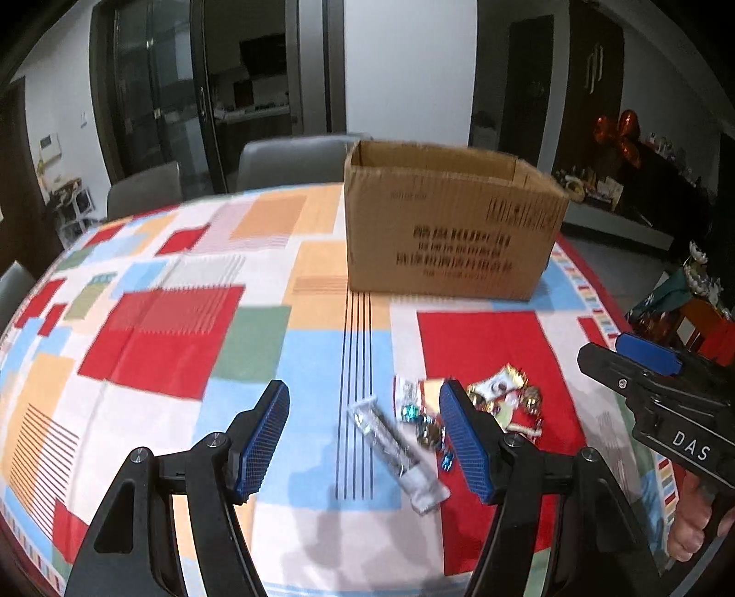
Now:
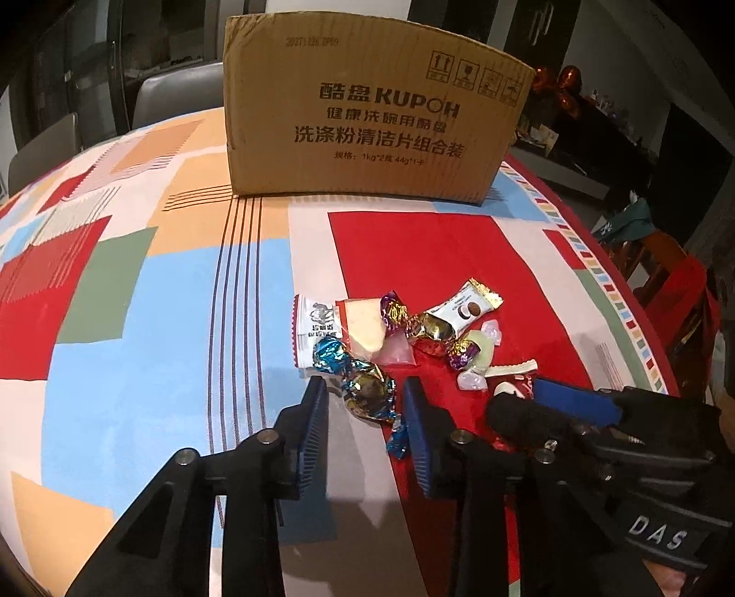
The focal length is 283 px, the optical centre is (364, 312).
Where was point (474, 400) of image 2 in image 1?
hidden
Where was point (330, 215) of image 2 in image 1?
[418, 314]
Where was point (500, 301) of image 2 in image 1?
[523, 382]
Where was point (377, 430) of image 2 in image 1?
[433, 455]
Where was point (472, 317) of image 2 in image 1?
[500, 392]
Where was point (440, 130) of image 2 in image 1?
[496, 255]
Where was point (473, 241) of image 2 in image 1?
[515, 335]
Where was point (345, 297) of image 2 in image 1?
[424, 377]
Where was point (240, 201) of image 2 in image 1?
[354, 295]
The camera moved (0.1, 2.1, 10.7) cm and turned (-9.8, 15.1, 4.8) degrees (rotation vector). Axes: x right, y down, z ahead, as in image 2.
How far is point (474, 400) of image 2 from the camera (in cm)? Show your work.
In image 1: hidden, so can't triangulate
Depth ≈ 13.4 cm
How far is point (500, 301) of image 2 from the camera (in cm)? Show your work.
In image 1: (523, 382)
Lens distortion: too large to triangulate
Depth ≈ 16.7 cm
